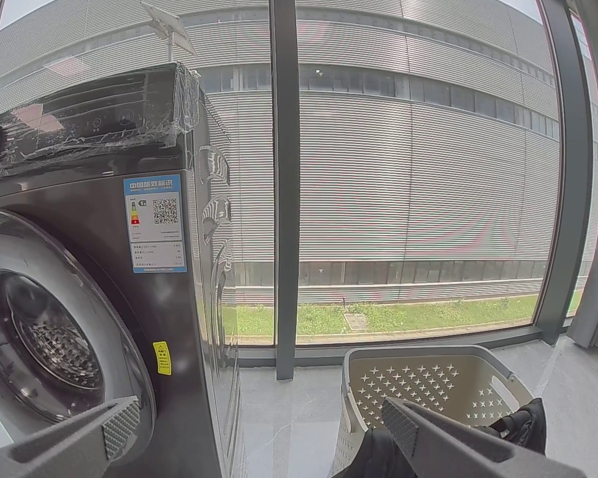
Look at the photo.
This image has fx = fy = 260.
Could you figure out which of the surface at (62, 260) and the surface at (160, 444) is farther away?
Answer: the surface at (160, 444)
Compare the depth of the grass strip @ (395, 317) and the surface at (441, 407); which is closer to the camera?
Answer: the surface at (441, 407)
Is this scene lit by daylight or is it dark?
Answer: Bright daylight
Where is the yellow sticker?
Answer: The yellow sticker is on the front of the dark washing machine, next to its round door.
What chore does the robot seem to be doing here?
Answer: Handling laundry
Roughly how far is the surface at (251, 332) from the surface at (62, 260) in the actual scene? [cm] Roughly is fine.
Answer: about 86 cm
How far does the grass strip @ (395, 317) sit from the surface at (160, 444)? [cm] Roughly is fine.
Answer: about 99 cm
